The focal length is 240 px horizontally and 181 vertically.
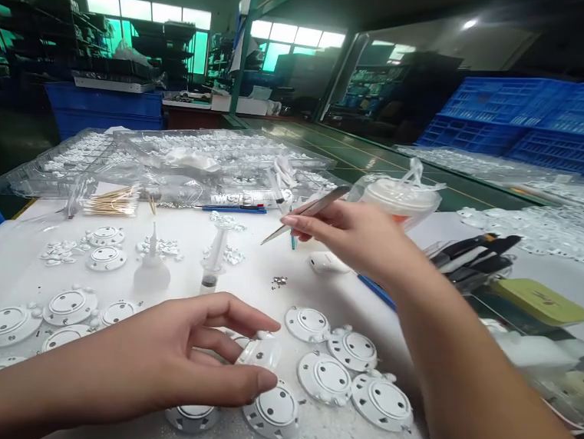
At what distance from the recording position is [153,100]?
133.3cm

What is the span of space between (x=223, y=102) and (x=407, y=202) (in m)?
1.70

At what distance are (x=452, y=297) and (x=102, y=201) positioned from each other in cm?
40.5

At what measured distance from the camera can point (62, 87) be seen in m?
1.09

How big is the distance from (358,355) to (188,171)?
16.61 inches

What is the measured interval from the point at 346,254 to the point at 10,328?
0.28 metres

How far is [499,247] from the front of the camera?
32.5 cm

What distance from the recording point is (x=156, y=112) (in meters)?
1.40

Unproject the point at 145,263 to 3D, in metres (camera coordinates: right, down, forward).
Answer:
(-0.129, 0.052, 0.188)

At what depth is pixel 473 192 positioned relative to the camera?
1127 mm

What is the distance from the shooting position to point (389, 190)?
1.183 feet

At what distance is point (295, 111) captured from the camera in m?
2.00

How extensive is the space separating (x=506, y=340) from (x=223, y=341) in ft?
0.81

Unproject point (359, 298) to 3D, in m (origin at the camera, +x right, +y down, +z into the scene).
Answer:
(0.073, 0.121, 0.309)

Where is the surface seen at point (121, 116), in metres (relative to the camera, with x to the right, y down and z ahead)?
(-1.038, -0.863, 1.300)

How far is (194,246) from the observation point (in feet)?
0.97

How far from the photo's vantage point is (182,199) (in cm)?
36.7

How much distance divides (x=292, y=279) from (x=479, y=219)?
1.633 feet
